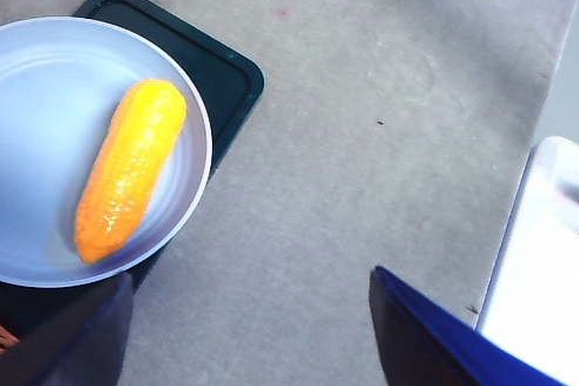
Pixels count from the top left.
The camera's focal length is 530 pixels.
Prompt: Would the test x < width / 2 evaluate to true for the white box at (563,262)?
Response: no

Prompt: After spinning the image half a turn, is the white box at (563,262) on the right-hand side?
Response: no

